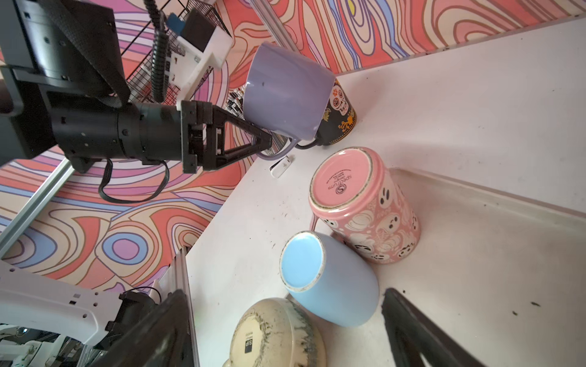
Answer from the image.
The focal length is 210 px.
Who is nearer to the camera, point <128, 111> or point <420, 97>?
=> point <128, 111>
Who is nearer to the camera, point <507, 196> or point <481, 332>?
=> point <481, 332>
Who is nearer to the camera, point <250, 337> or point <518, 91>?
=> point <250, 337>
